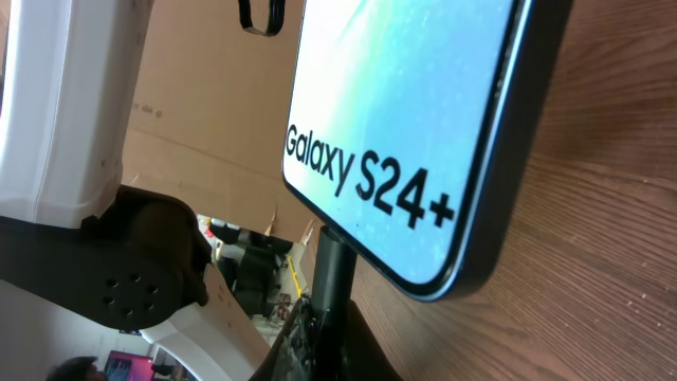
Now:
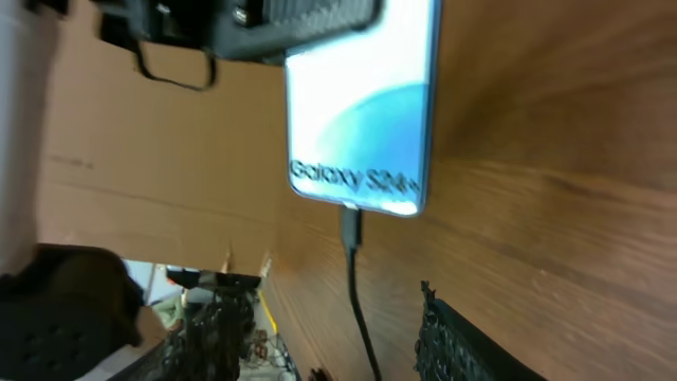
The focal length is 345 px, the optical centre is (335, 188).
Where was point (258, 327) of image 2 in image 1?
[283, 290]
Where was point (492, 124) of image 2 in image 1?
[599, 121]
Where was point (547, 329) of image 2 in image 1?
[639, 357]
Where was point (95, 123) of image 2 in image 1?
[166, 72]
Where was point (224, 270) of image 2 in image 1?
[267, 233]
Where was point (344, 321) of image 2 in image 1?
[387, 303]
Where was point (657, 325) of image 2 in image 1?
out of view
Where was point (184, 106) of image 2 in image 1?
[250, 65]
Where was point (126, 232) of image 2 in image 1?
[182, 182]
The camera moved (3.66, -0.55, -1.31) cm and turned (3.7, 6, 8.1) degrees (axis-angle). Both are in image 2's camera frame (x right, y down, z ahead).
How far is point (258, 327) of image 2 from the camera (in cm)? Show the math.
In image 1: (283, 290)
Lens distortion: small
Corrected for the turn = (283, 290) rotated by (-3.7, -6, -8.1) degrees = (261, 326)
Parallax in x = 261 - 258 = 3 px, too small to triangulate
Depth by eye: about 299.9 cm
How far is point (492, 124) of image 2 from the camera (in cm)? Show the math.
In image 1: (599, 121)
Lens distortion: small
Corrected for the turn = (599, 121) rotated by (-3.7, -6, -8.1) degrees = (534, 116)
Parallax in x = 534 - 492 = 42 px
Pixels from centre = 534 - 335 = 199 px
Depth = (focal length * move right - pixels from centre * move ahead) / parallax = (345 * 3.66 - 199 * (-1.31)) / 42 = (1262.7 - (-260.69)) / 42 = 1523.39 / 42 = 36.3 cm
